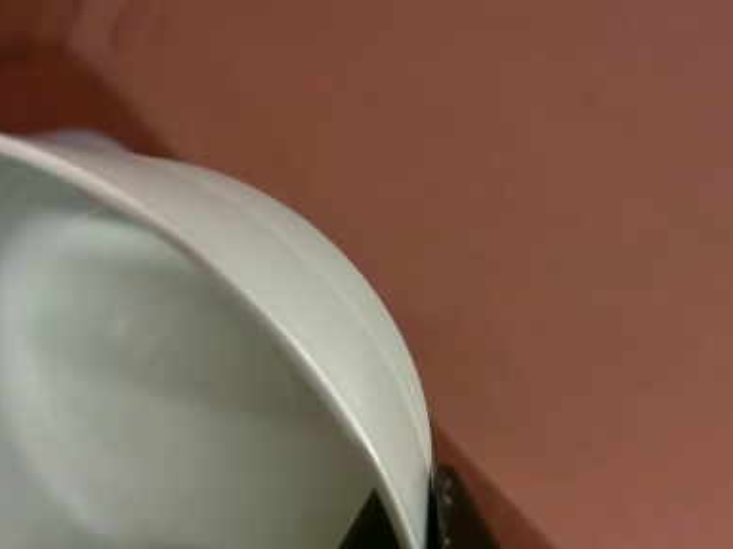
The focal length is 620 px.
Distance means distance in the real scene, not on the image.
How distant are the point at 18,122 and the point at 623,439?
0.462 metres

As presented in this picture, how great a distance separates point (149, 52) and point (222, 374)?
0.401 metres

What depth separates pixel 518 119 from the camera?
1.198ft

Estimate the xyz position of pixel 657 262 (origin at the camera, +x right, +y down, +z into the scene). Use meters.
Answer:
(0.178, -0.008, 0.363)

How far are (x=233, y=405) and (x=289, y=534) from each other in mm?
29

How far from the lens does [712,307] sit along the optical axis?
0.360 meters

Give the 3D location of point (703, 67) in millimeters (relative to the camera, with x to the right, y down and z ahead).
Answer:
(179, -110, 311)

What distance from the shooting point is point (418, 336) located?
464 millimetres

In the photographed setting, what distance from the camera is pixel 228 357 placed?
129 millimetres

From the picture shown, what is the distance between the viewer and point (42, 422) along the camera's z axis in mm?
134

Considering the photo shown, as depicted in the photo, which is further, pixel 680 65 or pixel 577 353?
pixel 577 353

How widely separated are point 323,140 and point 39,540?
1.091 ft

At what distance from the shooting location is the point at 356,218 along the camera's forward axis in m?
0.443

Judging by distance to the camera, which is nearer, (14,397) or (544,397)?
(14,397)

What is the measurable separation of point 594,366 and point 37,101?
16.59 inches

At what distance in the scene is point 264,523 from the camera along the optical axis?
0.132 metres

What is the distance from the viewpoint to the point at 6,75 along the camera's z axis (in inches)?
17.13

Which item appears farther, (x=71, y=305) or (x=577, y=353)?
(x=577, y=353)

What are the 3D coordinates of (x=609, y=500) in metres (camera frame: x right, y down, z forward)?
(0.184, 0.171, 0.454)

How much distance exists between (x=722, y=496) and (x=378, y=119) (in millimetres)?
352

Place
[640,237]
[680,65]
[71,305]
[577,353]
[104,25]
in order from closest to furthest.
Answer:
1. [71,305]
2. [680,65]
3. [640,237]
4. [577,353]
5. [104,25]

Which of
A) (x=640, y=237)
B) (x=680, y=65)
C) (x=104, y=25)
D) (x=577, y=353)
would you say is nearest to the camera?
(x=680, y=65)

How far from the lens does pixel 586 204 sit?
1.206 feet
